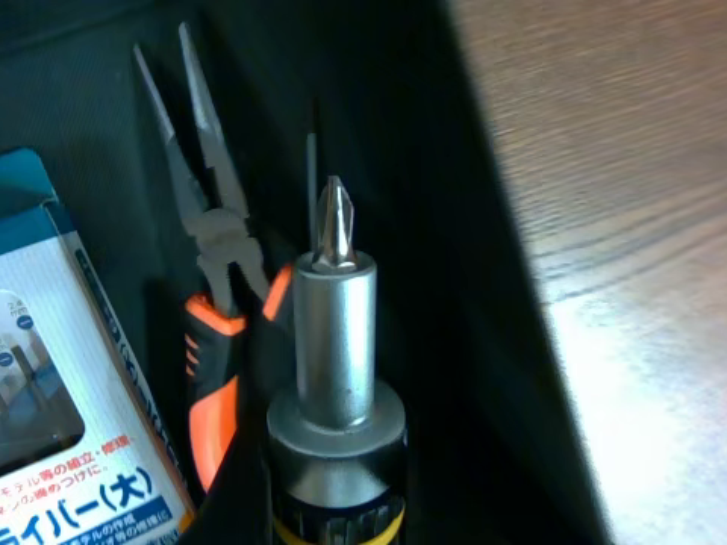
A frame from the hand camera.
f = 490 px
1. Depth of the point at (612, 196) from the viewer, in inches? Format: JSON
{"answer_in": 8.1}
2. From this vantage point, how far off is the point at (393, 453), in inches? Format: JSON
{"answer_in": 3.0}
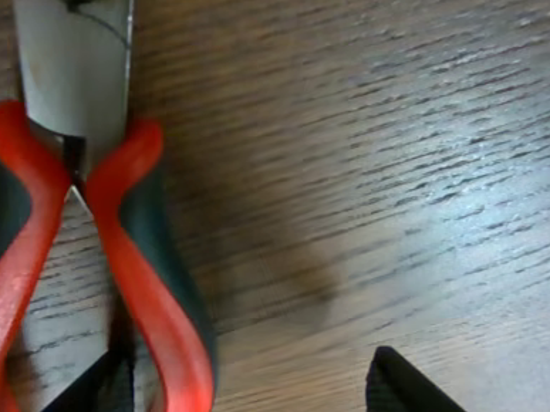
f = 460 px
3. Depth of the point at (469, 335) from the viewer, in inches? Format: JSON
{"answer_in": 4.7}
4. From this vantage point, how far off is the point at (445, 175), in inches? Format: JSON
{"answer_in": 3.5}
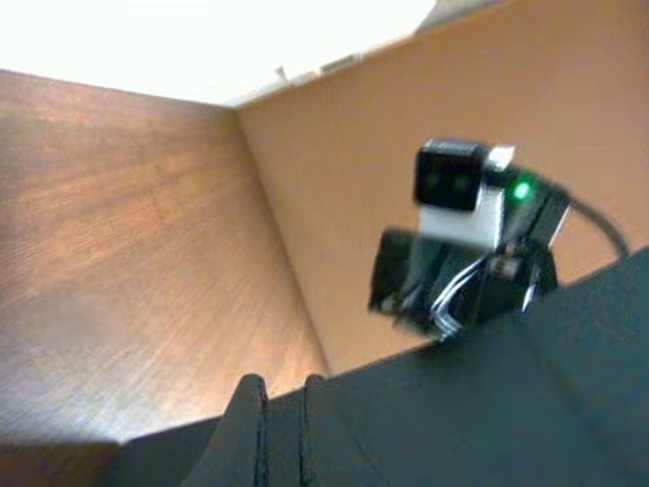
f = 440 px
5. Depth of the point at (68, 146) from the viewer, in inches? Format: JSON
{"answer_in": 12.9}
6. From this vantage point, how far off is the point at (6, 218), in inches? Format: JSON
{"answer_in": 9.9}
